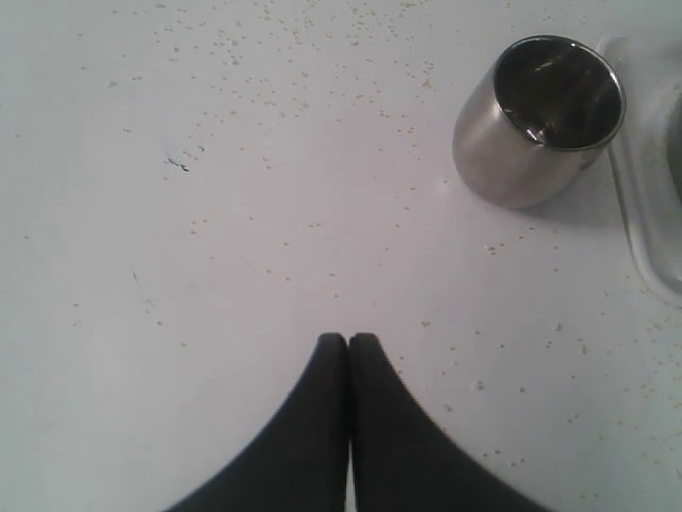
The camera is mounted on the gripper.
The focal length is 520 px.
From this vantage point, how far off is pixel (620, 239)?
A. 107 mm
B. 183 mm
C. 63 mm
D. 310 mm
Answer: D
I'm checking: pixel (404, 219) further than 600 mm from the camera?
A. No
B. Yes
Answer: A
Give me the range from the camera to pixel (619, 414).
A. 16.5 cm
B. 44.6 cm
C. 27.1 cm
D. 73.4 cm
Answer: C
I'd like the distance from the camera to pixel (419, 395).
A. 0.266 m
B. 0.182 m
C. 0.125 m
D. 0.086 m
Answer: A
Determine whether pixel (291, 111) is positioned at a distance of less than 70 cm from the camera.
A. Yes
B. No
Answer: A
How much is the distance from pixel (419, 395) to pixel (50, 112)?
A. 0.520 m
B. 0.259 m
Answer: B
